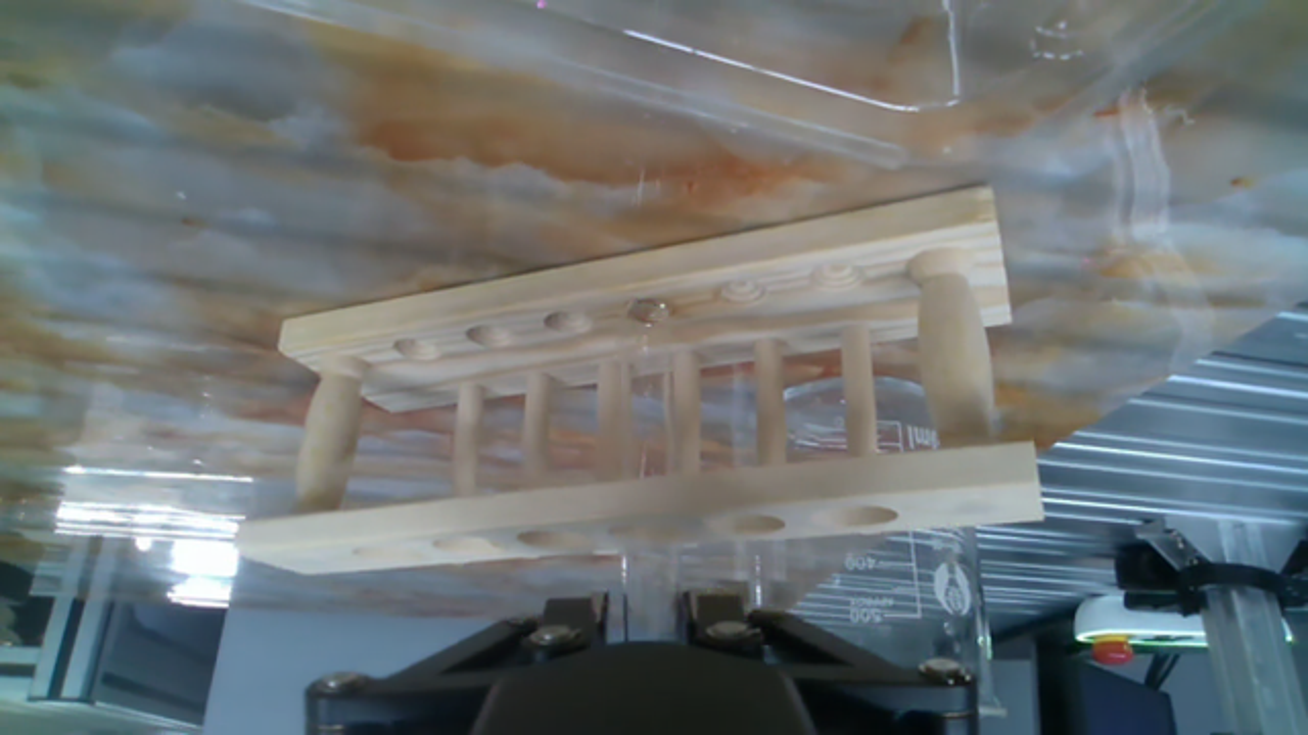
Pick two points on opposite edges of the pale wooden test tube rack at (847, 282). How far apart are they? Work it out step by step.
True span: about 21.6 cm
Edges: (300, 462), (989, 357)
Apparent span = sqrt((989 - 300)^2 + (462 - 357)^2) = 697 px
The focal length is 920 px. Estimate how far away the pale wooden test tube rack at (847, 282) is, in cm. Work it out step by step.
Distance = focal length * true span / apparent span = 920 * 21.6 / 697 = 28.5 cm
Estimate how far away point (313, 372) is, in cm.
36.5
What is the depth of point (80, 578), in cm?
74.7
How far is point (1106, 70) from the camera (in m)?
0.207
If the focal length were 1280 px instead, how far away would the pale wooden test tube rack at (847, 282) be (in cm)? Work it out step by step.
Distance = focal length * true span / apparent span = 1280 * 21.6 / 697 = 39.7 cm
